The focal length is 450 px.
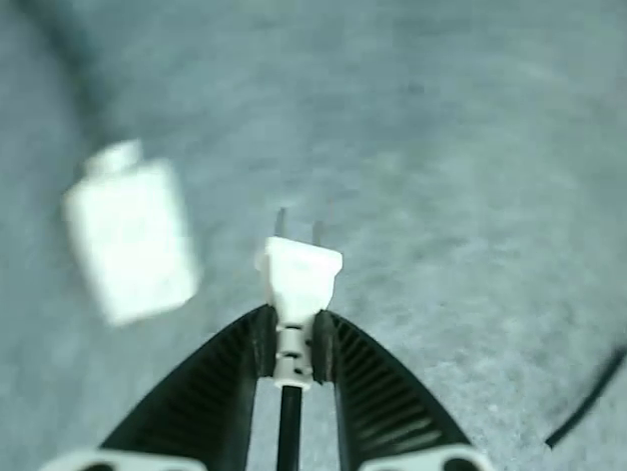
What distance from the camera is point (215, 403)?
9.1 centimetres

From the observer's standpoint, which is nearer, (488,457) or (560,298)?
(560,298)

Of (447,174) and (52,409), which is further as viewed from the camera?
(52,409)

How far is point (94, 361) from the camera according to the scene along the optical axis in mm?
186

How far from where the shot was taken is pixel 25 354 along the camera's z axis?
0.18m

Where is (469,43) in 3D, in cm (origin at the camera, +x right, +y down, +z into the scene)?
(5.3, -6.5, 15.2)

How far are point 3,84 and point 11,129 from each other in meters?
0.01

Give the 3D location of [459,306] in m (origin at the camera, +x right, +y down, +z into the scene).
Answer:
(0.062, 0.030, 0.189)

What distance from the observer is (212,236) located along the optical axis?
0.17 m

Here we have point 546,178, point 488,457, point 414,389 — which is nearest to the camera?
point 414,389

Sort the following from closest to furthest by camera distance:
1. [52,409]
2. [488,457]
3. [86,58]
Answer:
[86,58], [52,409], [488,457]

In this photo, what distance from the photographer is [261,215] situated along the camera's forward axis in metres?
0.17

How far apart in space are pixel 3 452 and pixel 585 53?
11.13 inches

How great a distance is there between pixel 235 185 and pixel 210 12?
5.7 cm

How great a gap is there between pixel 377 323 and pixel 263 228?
0.06m

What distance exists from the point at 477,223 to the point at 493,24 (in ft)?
0.23

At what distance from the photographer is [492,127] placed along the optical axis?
16.2cm

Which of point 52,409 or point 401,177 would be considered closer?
point 401,177

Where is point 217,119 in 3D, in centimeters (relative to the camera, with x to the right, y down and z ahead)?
(-3.3, -4.0, 15.7)

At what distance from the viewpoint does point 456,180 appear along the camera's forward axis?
16.9cm

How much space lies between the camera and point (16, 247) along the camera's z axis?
16.9 centimetres

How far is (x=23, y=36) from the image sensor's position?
0.15 metres

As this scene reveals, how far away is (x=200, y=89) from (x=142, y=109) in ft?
0.07
